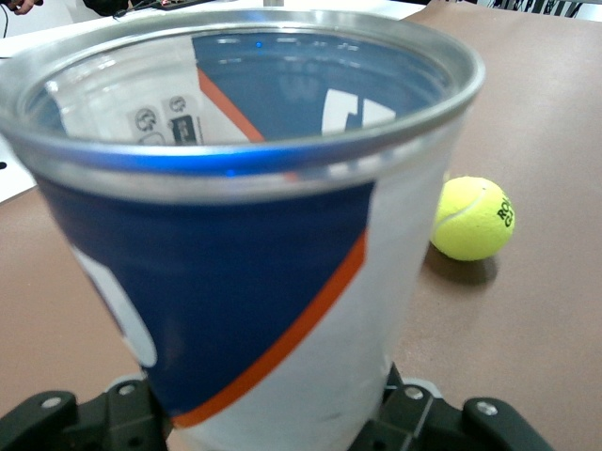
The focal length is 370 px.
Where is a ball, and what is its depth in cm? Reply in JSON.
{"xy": [475, 218], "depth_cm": 27.5}
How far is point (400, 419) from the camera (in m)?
0.098
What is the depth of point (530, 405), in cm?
22.2
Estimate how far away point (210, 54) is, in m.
0.124
